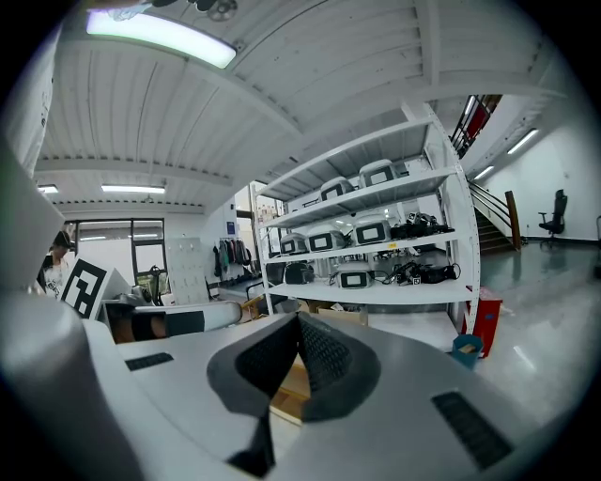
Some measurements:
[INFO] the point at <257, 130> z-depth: 5.7 ft
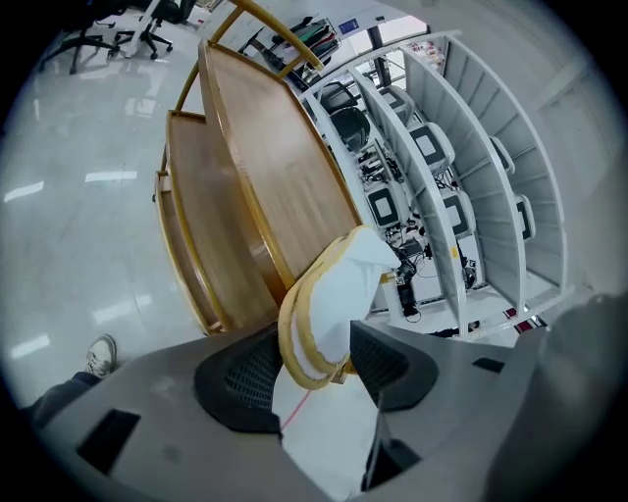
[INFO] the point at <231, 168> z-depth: 0.4 ft
